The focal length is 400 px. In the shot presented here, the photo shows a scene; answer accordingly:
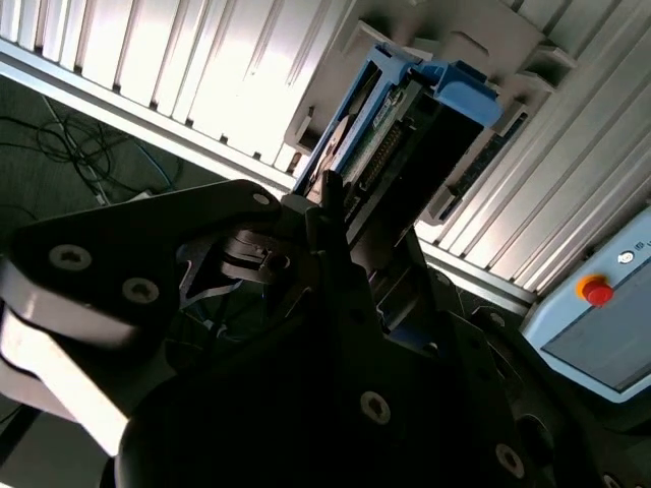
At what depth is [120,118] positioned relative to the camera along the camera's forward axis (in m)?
0.428

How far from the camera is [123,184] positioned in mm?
1368

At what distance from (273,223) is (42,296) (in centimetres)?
5.8

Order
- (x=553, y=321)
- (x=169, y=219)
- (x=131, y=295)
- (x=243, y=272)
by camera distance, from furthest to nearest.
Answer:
(x=553, y=321) > (x=243, y=272) > (x=169, y=219) > (x=131, y=295)

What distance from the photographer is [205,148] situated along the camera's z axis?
0.451 meters

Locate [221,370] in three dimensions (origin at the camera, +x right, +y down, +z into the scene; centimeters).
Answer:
(-1.8, 2.2, 6.9)

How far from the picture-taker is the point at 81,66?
16.12 inches

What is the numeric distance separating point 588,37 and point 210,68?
14.65 inches

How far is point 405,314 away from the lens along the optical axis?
0.122 metres

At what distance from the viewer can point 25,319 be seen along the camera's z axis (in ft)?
0.222

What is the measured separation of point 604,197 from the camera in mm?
463

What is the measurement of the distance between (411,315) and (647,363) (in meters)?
0.618

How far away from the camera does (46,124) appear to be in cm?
126.9

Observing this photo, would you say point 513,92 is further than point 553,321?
No

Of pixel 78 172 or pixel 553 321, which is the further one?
pixel 78 172

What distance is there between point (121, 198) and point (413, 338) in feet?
4.871

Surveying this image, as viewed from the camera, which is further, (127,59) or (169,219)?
(127,59)

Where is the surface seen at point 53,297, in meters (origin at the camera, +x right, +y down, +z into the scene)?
(-0.043, 0.009, 0.063)

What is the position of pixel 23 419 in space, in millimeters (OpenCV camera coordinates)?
(-734, 434, 973)

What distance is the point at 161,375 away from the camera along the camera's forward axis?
0.069 metres

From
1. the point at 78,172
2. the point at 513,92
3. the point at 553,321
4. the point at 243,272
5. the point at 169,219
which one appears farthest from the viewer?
the point at 78,172

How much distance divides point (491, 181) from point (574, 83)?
0.123 meters

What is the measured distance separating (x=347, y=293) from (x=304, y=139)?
351mm
